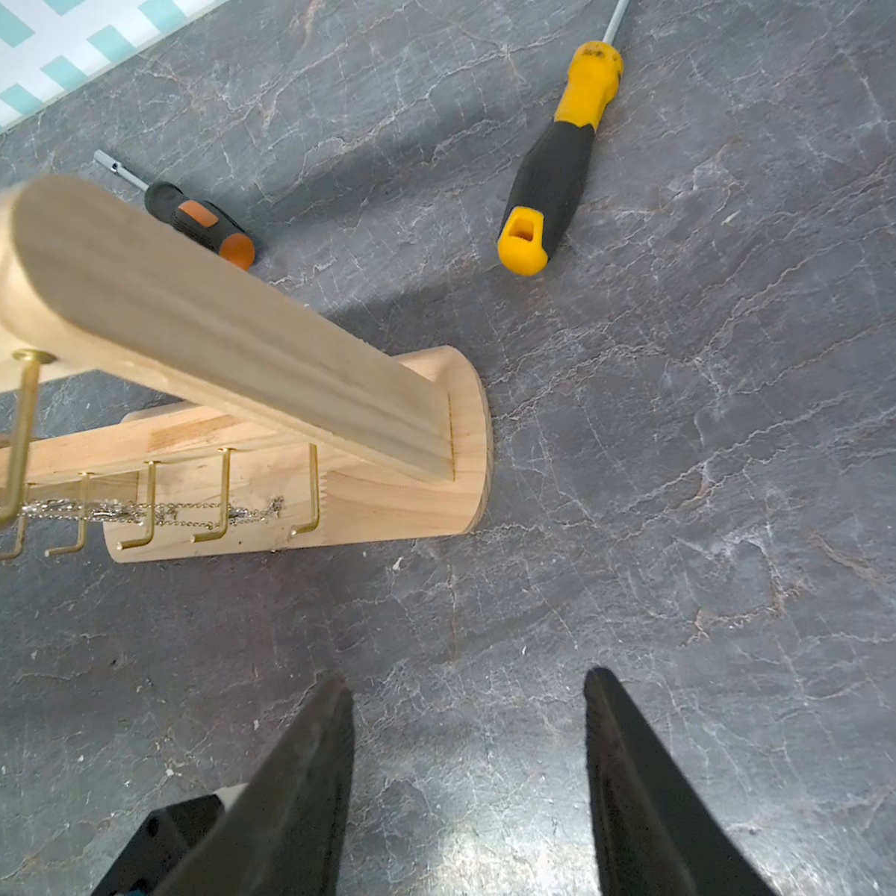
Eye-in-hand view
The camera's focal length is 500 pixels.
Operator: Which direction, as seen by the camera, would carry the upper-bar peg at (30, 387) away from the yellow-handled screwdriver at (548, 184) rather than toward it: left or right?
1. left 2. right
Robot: 1.
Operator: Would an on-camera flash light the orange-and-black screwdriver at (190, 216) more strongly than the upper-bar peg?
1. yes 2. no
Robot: 2.
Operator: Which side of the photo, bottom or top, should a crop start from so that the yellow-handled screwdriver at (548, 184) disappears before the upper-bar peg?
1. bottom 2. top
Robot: 2.
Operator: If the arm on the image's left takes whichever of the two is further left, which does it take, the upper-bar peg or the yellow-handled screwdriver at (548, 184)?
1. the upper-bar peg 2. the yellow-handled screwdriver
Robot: 1.
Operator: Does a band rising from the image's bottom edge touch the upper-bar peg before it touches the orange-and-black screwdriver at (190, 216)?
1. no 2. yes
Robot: 2.
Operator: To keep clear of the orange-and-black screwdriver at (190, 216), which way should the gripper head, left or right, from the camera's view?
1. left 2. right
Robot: 2.
